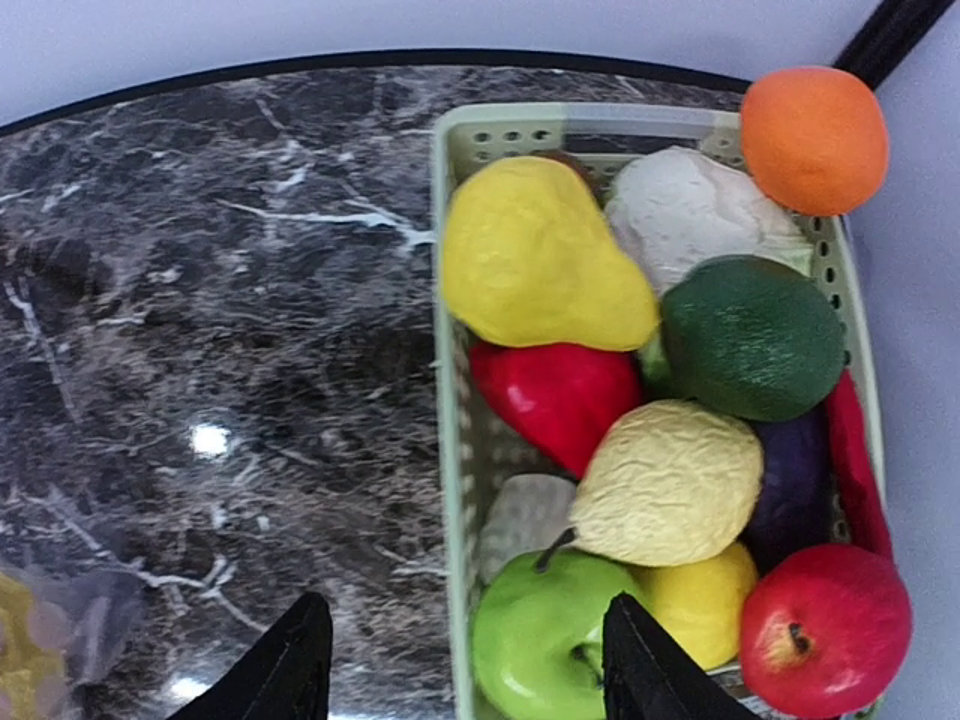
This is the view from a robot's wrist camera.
Is it a move to the right to line the TCP up with the red apple at <828, 621>?
(1) Yes
(2) No
Answer: (1)
Given the wrist camera frame, should the end effector be moved up or down to point directly at the red apple at <828, 621>?
(1) up
(2) down
Answer: (2)
